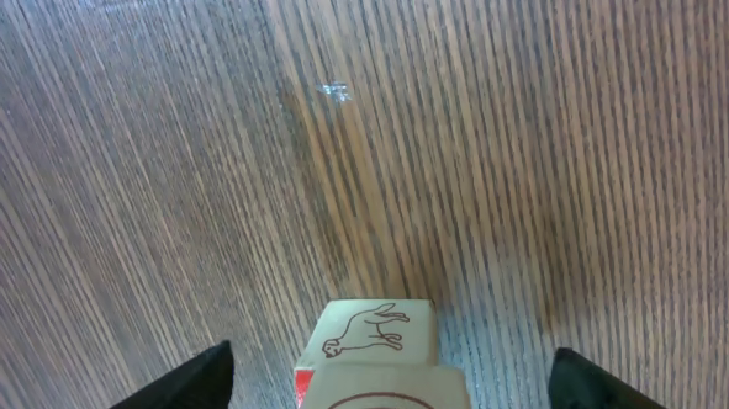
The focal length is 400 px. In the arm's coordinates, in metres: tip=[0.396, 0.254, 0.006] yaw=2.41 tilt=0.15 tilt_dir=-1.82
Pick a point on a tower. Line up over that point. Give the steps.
Tower: pixel (379, 394)
Going straight down, the gripper lands at: (394, 327)
Gap right in the image ≈ 0.000 m
Gap up in the image ≈ 0.011 m, ignoring height (the point only appears below the landing spot because of the viewpoint)
Image right, in the arm's axes = (cos(yaw), sin(yaw)) = (cos(2.41), sin(2.41)) = (-0.744, 0.668)
Image up, in the arm's axes = (-sin(yaw), cos(yaw)) = (-0.668, -0.744)
Move = gap right × image right + gap up × image up = 0.000 × (-0.744, 0.668) + 0.011 × (-0.668, -0.744) = (-0.007, -0.008) m
Target = tip + move = (0.396, 0.254) + (-0.007, -0.008) = (0.389, 0.246) m
Length of the move = √((-0.007)² + (-0.008)²) = 0.011 m
Already lined up (within 0.02 m)? 0.011 < 0.02, so yes
